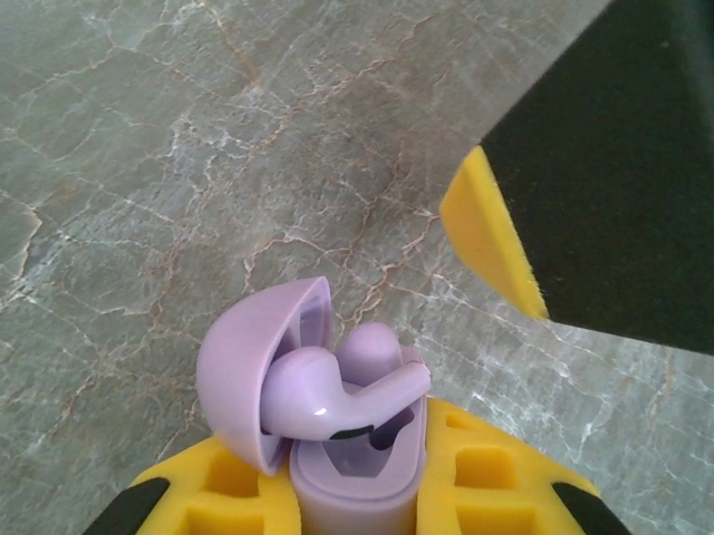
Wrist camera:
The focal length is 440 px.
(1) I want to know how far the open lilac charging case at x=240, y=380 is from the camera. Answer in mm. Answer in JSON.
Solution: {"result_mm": 58}
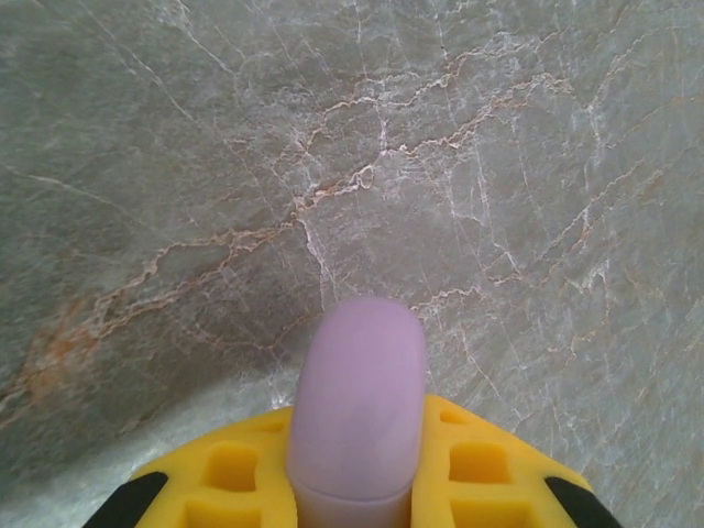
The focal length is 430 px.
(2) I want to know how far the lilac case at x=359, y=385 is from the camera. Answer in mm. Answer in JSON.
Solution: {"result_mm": 61}
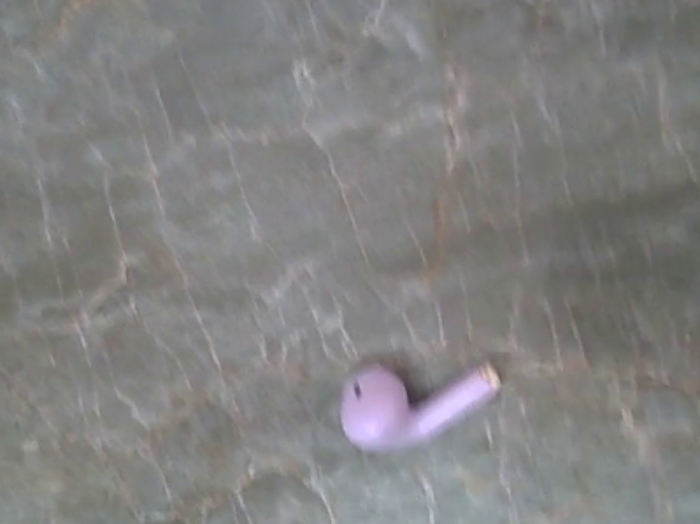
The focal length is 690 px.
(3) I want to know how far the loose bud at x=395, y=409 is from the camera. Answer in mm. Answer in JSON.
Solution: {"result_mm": 138}
